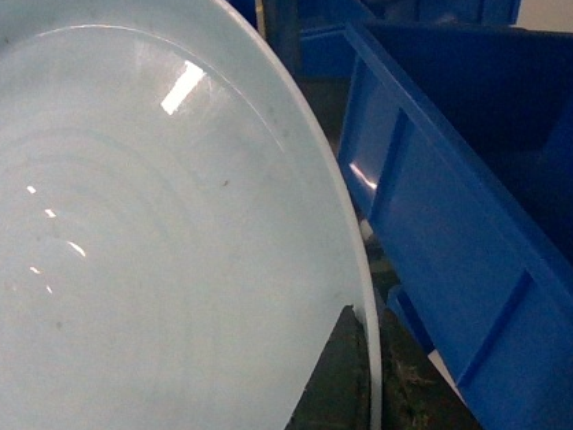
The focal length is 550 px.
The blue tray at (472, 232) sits 38.4cm from the camera.
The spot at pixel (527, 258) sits 31.8cm from the camera.
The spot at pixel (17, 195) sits 14.0cm from the camera.
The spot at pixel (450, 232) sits 41.4cm from the camera.
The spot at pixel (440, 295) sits 44.2cm from the camera.
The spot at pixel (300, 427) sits 6.9cm from the camera.
